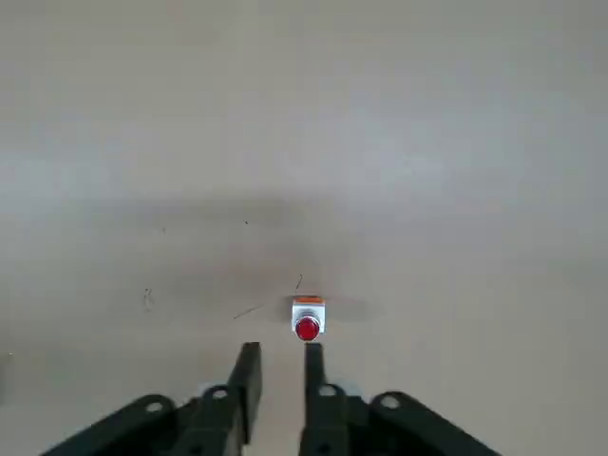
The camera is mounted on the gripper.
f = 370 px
How far from the camera would you say the red switch at (308, 322) is?

about 15.1 inches

Compute the depth of the surface at (97, 374) in camera coordinates.

about 19.0 inches

If I'm looking through this camera, how far away is the surface at (327, 221)?

about 17.5 inches

How far does the camera sit from the surface at (544, 424)?

about 18.2 inches

Depth estimate for the surface at (242, 26), please.

about 16.6 inches

I need the actual distance from the red switch at (308, 322) to the surface at (491, 264), not the on-screen one.

about 9.3 inches

